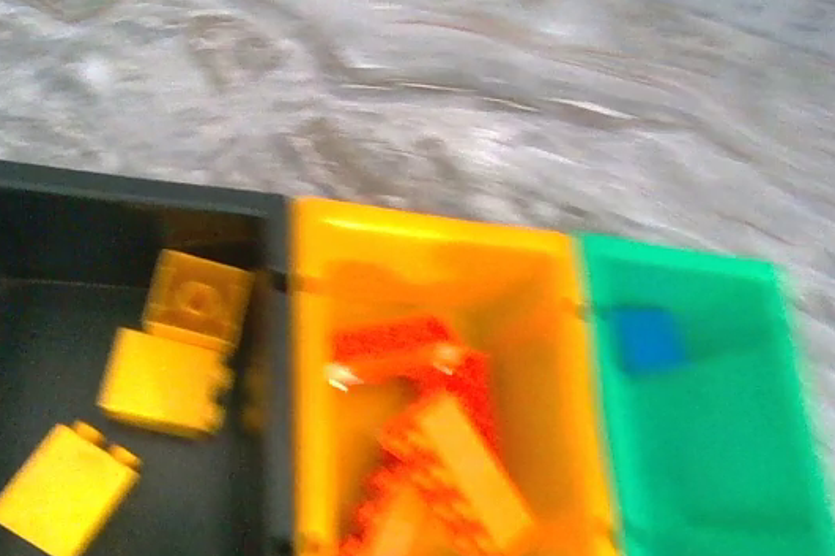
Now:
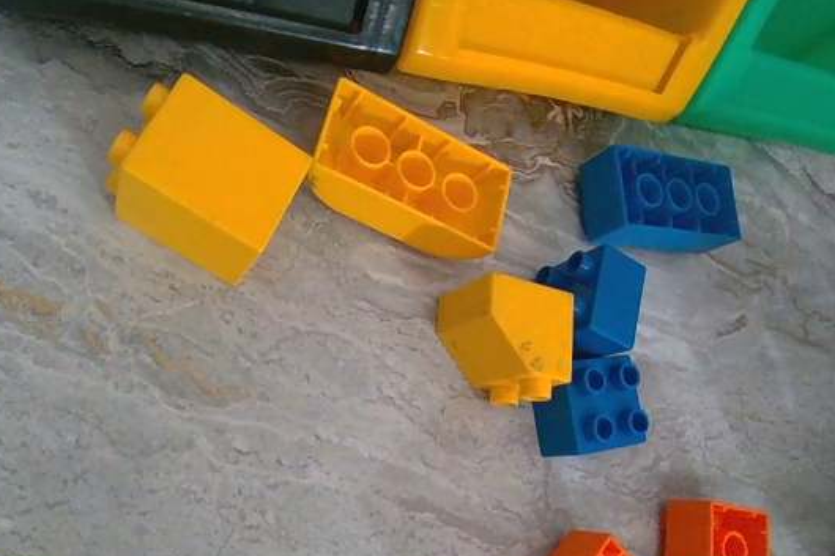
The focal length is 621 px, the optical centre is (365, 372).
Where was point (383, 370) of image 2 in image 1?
out of view
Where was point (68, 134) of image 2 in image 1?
out of view
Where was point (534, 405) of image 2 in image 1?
out of view
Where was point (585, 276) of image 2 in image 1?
out of view
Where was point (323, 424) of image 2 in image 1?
out of view
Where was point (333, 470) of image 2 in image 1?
out of view
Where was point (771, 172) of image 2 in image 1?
out of view
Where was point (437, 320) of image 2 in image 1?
out of view
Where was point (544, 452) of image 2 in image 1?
out of view
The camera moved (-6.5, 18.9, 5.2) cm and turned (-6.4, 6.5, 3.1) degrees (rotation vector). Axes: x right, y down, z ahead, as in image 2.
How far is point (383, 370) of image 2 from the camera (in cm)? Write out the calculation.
Same point in image 1: out of view, so can't triangulate
Estimated depth: about 19.8 cm
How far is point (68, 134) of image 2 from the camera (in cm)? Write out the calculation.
Same point in image 1: out of view, so can't triangulate
Estimated depth: about 17.0 cm
